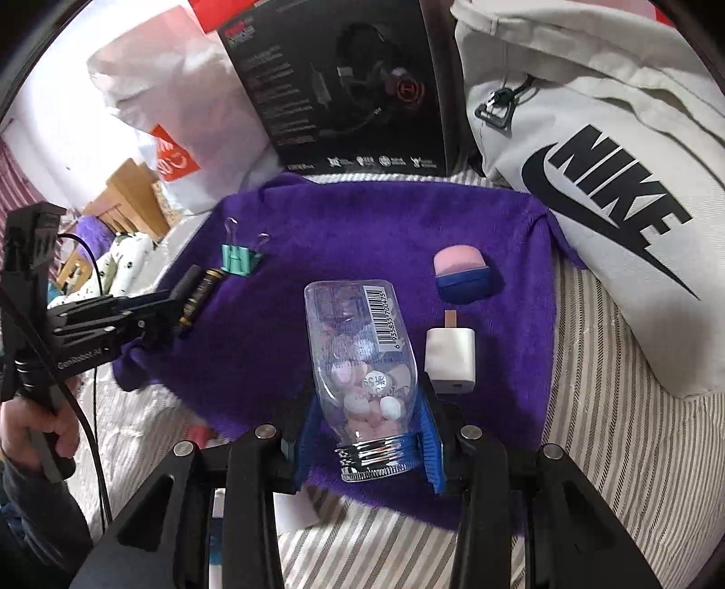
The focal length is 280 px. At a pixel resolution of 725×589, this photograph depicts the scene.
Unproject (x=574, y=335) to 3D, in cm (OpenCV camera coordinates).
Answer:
(13.4, 1.8, 14.5)

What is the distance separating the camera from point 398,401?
0.314 ft

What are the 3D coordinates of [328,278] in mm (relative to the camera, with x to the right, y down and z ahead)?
(-31, -23, 212)

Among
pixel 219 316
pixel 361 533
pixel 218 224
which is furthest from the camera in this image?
pixel 218 224

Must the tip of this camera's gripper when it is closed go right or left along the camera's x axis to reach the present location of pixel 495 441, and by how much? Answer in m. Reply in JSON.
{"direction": "right", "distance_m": 0.036}

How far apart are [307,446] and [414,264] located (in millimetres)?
150

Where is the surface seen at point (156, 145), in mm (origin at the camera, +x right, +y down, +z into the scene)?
(-262, -202, 224)

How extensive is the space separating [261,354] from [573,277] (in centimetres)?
23.8

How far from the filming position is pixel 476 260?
0.541 ft

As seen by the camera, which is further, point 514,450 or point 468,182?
point 468,182

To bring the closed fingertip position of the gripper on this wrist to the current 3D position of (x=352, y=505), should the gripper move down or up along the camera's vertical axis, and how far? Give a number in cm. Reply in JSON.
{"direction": "down", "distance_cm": 7.4}

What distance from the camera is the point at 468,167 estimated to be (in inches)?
10.23

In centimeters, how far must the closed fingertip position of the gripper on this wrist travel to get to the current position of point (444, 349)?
4.0

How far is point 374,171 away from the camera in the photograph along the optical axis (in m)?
0.283

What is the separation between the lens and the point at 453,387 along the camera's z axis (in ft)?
0.435

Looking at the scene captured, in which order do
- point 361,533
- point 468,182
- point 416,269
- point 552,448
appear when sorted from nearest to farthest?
1. point 552,448
2. point 361,533
3. point 416,269
4. point 468,182

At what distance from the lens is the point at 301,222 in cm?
25.2

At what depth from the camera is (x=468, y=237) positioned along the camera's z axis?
191 millimetres

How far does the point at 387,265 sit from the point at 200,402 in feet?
0.567

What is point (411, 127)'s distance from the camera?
0.718 ft

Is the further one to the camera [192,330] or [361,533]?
[192,330]

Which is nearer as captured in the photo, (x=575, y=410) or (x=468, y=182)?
(x=575, y=410)

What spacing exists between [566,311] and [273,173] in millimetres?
361

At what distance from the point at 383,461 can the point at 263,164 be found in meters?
0.360

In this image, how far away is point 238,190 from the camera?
32.0 centimetres

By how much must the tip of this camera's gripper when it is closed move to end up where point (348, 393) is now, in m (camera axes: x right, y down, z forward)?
(-0.009, -0.006, -0.032)

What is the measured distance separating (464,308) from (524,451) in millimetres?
111
